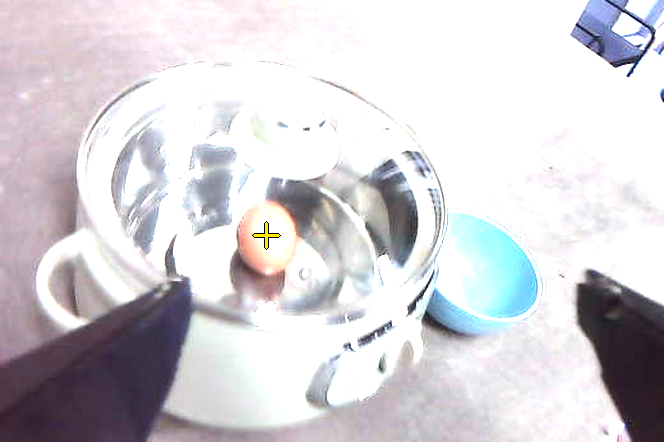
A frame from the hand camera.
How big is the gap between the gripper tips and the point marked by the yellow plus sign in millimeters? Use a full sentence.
The distance separating the point marked by the yellow plus sign from the fingertips is 292 mm.
